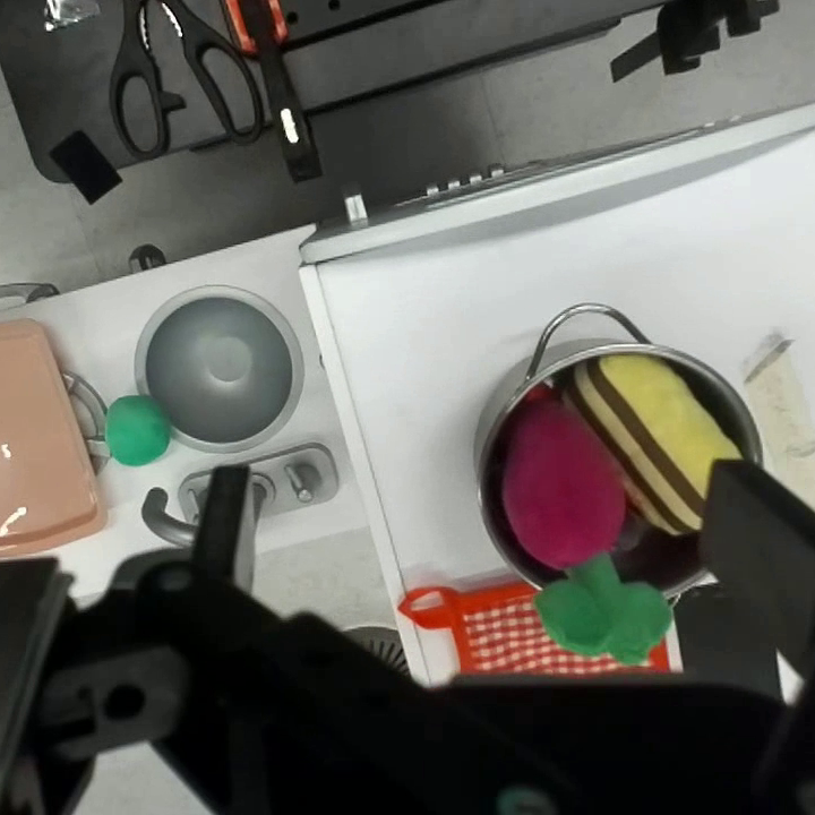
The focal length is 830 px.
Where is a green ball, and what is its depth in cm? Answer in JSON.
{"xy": [138, 430], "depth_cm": 76.9}
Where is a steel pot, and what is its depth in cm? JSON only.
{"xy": [488, 475], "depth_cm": 37.6}
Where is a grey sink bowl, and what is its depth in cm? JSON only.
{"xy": [221, 368], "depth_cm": 83.8}
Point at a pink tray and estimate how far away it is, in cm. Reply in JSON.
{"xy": [5, 443], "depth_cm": 79.9}
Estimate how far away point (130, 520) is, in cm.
82.7
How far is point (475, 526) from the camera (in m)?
0.426
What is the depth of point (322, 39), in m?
0.495
